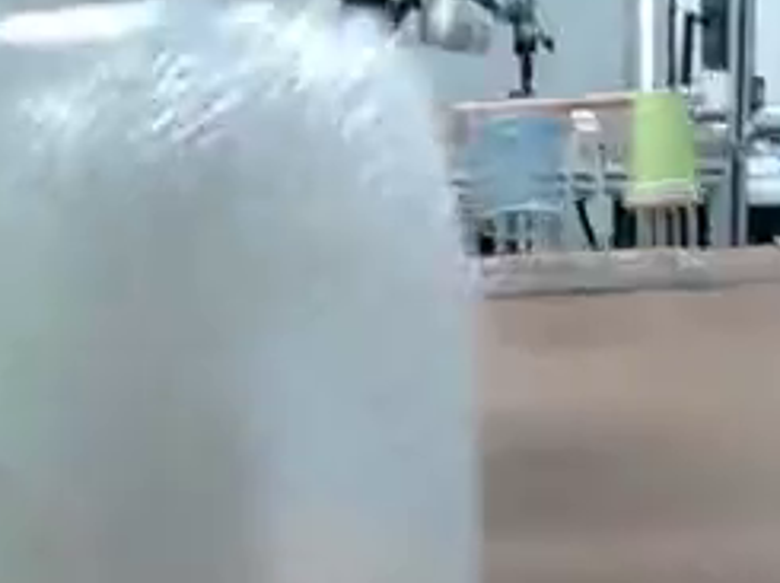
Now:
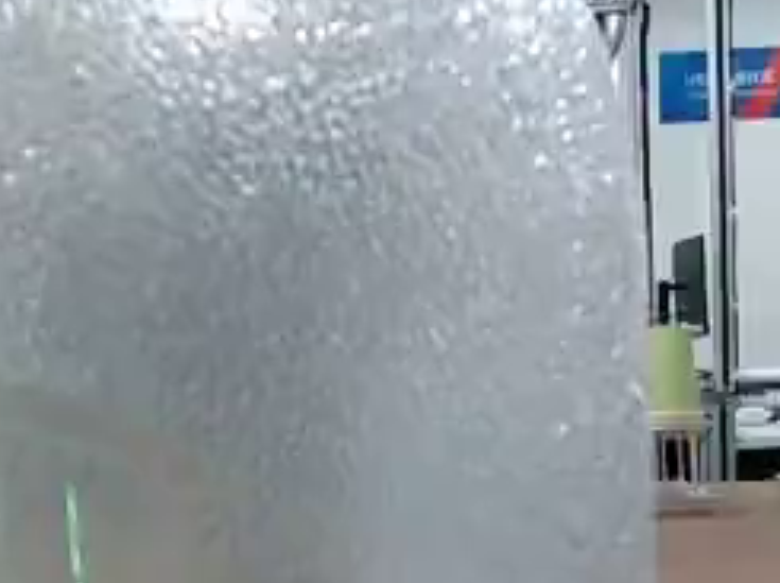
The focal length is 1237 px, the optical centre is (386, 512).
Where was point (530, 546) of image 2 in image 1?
[364, 543]
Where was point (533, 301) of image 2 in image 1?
[360, 359]
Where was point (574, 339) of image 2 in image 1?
[399, 381]
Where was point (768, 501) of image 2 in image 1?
[762, 273]
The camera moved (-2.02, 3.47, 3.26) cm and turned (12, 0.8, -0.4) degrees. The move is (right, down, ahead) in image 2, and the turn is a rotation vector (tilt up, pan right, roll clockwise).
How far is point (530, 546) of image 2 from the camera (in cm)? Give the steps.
In image 1: (364, 543)
Lens distortion: small
Without the rotation = (364, 543) rotated by (-12, -0.8, 0.4) degrees = (345, 807)
Parallax in y = 807 - 546 = 261 px
Pixels from centre = 807 - 512 = 295 px
Depth = (focal length * move down - pixels from centre * move ahead) / parallax = (1237 * 3.47 - 295 * 3.26) / 261 = (4292.39 - 961.7) / 261 = 3330.69 / 261 = 12.8 cm
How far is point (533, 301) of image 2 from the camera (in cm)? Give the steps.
In image 1: (360, 359)
Lens distortion: small
Without the rotation = (360, 359) rotated by (-12, -0.8, 0.4) degrees = (343, 619)
Parallax in y = 619 - 301 = 318 px
Pixels from centre = 619 - 512 = 107 px
Depth = (focal length * move down - pixels from centre * move ahead) / parallax = (1237 * 3.47 - 107 * 3.26) / 318 = (4292.39 - 348.82) / 318 = 3943.57 / 318 = 12.4 cm
